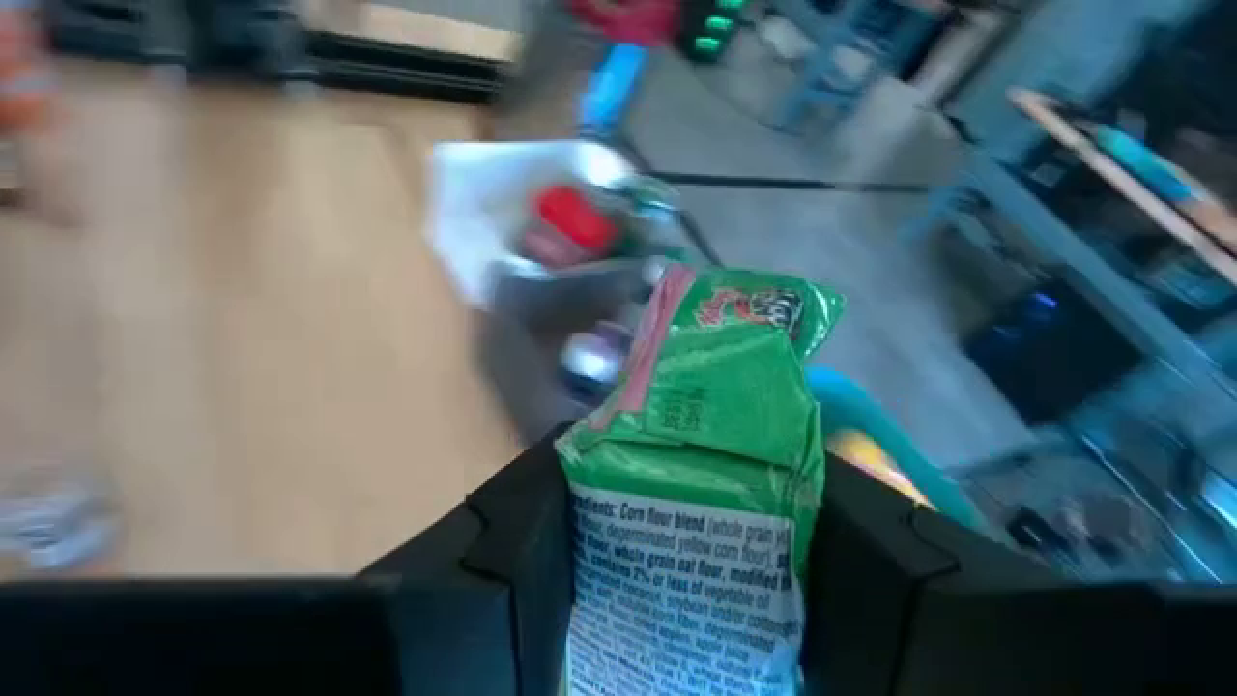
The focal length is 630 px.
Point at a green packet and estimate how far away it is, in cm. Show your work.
Location: (692, 457)
Edges: (565, 471), (821, 500)
Span in pixels = √((821 - 565)² + (500 - 471)²) = 258 px
Real span ≈ 3.4 cm
Depth = focal length × real span / span in pixels = 630 × 3.4 / 258 = 8.3 cm
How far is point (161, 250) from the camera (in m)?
0.44
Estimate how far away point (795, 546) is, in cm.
7.9
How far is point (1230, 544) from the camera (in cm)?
242.4
